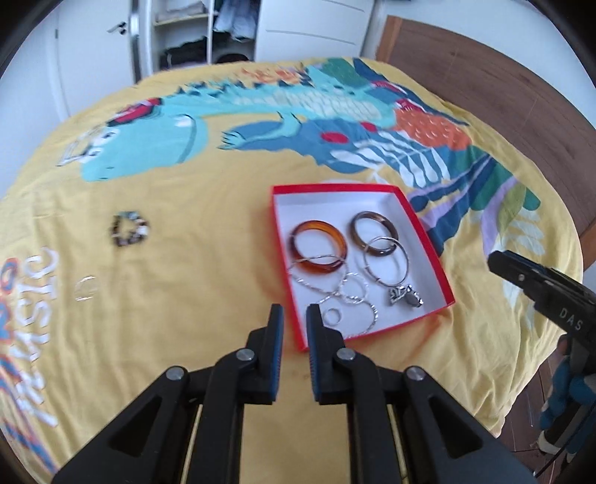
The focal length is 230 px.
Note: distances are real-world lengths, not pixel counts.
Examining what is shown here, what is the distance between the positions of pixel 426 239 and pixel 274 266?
0.702 feet

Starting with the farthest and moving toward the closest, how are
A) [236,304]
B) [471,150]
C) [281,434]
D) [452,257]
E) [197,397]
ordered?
[471,150] > [452,257] > [236,304] > [281,434] > [197,397]

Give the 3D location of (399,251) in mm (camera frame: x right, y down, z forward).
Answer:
(151, 1, 307)

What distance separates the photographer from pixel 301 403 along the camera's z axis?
0.189 metres

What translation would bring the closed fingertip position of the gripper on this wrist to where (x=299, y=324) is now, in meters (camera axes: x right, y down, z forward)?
(0.004, 0.034, 0.077)

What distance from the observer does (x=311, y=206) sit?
32.4 cm

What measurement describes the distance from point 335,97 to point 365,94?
0.459 ft

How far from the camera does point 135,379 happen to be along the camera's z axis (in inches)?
6.66

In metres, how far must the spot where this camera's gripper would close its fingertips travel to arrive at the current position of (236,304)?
0.128

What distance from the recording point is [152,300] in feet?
0.737

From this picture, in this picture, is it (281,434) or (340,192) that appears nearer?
(281,434)

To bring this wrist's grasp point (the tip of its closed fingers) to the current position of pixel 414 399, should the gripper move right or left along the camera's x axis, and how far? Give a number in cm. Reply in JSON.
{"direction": "right", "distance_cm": 3.7}

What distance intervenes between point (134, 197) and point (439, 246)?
48.2 cm

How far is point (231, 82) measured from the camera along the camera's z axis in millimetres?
625

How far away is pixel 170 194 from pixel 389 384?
354 mm

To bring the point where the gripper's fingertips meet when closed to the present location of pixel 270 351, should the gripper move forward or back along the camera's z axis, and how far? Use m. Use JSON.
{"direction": "back", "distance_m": 0.049}

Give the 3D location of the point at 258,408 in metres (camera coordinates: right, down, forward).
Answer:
(-0.035, 0.152, 0.180)

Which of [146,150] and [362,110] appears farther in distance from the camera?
[362,110]

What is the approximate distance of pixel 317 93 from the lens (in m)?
0.613

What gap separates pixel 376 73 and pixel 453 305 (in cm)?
94.9

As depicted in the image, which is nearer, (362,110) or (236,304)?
(236,304)

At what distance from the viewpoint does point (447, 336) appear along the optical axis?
0.778 ft

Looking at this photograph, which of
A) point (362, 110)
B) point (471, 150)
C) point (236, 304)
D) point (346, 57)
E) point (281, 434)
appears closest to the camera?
point (281, 434)

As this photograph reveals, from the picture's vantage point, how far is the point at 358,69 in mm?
734

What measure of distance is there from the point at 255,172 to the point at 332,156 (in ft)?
0.513

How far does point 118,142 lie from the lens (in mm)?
378

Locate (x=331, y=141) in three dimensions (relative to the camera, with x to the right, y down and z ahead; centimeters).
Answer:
(7.7, -23.3, 44.3)
